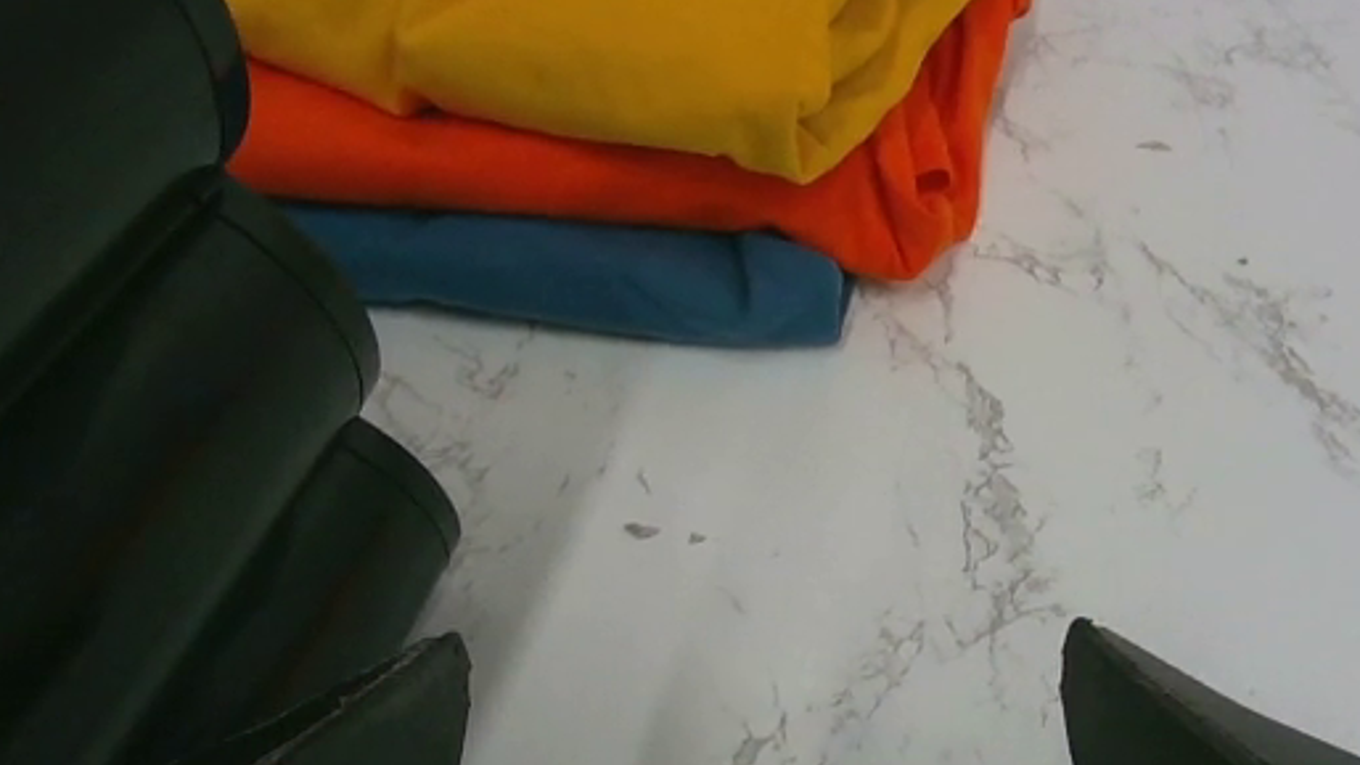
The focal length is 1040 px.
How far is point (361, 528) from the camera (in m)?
0.211
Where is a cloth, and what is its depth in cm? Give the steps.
Pixel: (633, 281)
Edges: (562, 327), (569, 224)
Size in the image = √((569 - 562)² + (327 - 224)²) = 103 px
Actual size ≈ 3.0 cm
Depth = focal length · actual size / size in the image = 1040 · 3.0 / 103 = 30.3 cm
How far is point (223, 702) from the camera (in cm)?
18.5
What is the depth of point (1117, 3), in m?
0.417
